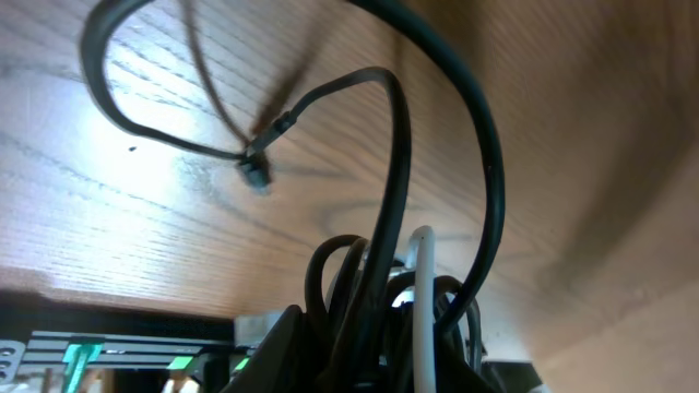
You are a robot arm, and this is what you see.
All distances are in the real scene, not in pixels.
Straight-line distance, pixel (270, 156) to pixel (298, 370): 16.5cm.
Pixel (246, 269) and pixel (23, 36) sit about 20.2cm from each other.
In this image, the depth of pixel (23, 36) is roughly 14.7cm.
